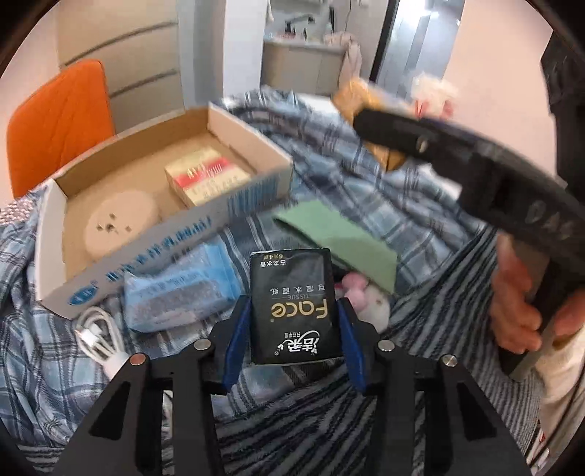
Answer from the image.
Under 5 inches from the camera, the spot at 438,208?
No.
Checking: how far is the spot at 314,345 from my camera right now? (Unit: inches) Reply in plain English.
Somewhere near 4.1 inches.
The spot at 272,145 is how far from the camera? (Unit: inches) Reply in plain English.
Maybe 7.6 inches.
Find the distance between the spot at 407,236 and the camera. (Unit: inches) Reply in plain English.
7.8 inches.
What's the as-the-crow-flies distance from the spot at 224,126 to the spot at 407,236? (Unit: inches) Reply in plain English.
approx 9.6 inches
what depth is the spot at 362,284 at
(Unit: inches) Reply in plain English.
5.4 inches.
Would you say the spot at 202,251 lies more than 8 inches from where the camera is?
No.
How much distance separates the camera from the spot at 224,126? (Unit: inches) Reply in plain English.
Depth: 9.6 inches.
